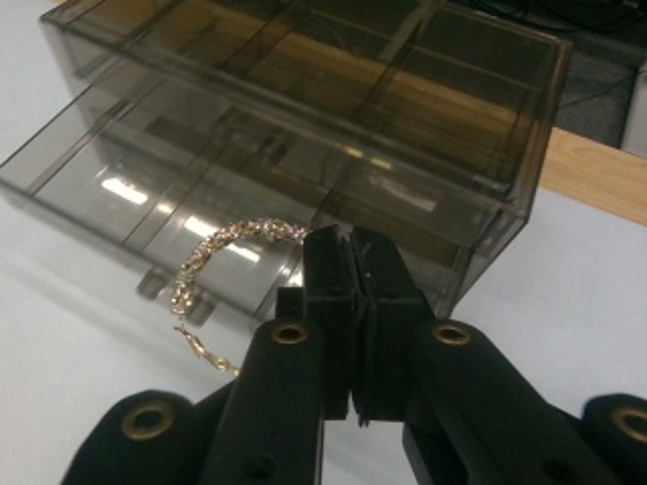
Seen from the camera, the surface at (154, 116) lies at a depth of 21.9 centimetres.
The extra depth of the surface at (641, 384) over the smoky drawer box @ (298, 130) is 6.1 centimetres.
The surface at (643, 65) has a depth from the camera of 136.6 centimetres.
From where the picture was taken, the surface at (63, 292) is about 23.7 centimetres away.
